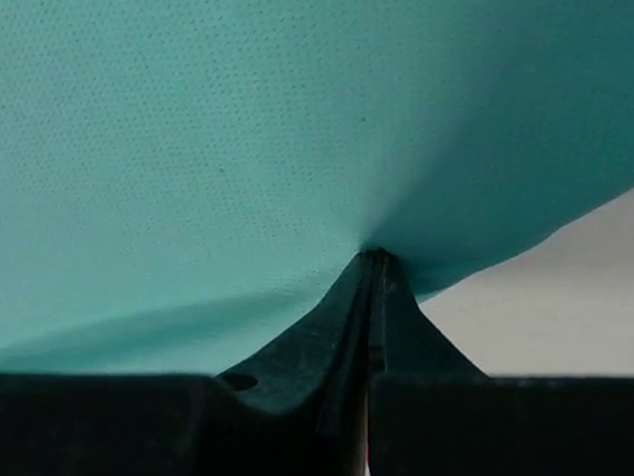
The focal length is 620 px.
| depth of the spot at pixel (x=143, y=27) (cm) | 11.3 |
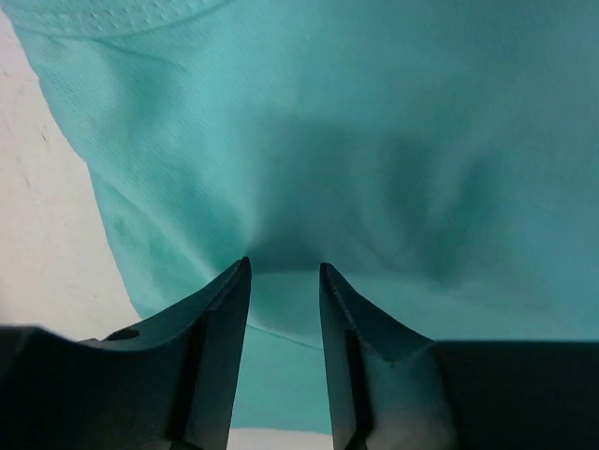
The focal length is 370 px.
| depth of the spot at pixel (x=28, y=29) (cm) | 11.3 |
